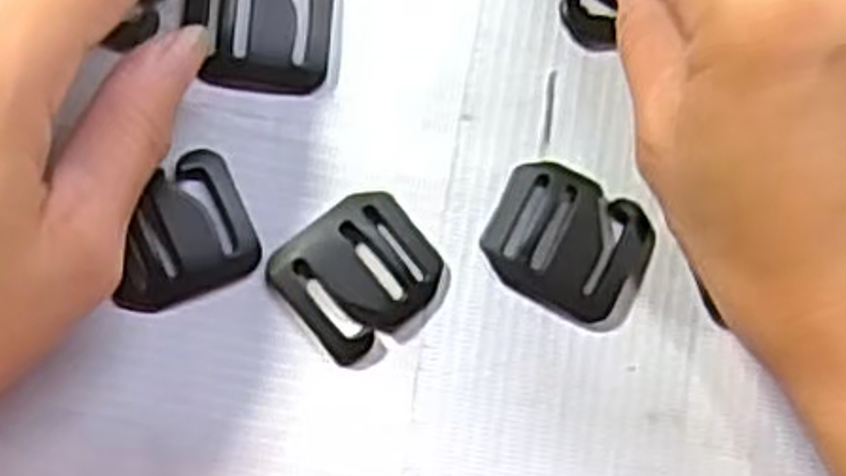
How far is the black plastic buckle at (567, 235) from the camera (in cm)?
27.1
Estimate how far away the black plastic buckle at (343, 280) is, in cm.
26.7
